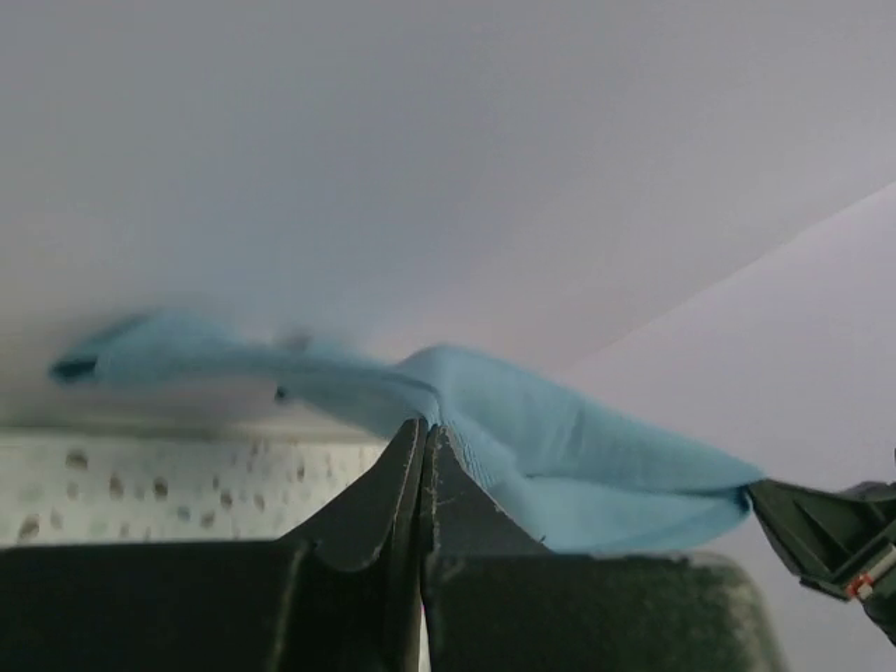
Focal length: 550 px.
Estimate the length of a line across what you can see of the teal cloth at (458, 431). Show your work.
Real size: about 48.4 cm
Endpoints: (131, 321), (734, 525)
Apparent size = sqrt((734 - 131)^2 + (525 - 321)^2) = 637 px
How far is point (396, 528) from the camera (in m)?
0.079
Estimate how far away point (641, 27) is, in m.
0.335
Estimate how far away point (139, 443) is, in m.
0.534
